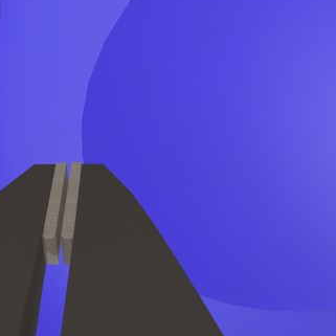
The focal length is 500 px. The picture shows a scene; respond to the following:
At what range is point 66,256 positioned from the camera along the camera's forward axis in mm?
82

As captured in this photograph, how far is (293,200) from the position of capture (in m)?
0.165

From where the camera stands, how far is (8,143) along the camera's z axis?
139 mm

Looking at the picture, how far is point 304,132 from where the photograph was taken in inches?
5.91

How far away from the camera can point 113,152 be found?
151mm

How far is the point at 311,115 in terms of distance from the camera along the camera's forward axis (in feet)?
0.482

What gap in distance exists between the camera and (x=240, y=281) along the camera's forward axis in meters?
0.187

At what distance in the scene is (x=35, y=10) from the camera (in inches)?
4.61

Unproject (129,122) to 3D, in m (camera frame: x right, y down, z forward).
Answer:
(-0.011, -0.013, 0.145)

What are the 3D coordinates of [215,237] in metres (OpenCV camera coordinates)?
(0.016, 0.023, 0.174)

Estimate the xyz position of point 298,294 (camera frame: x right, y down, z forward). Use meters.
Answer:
(0.047, 0.046, 0.192)

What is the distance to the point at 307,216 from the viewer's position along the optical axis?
0.170m
